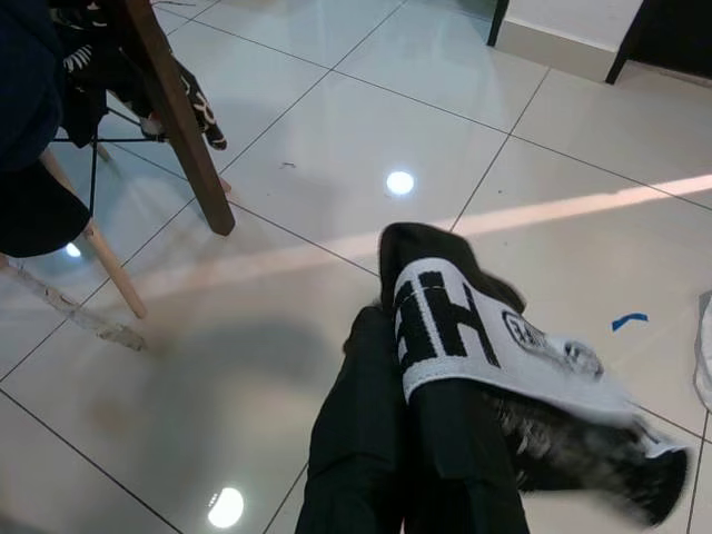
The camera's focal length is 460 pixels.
the surface at [121, 372] distance to camera	828 mm
the surface at [402, 117] distance to camera	1200 mm
the surface at [343, 90] distance to camera	1256 mm
the surface at [326, 217] distance to camera	1017 mm
the surface at [376, 65] distance to camera	1321 mm
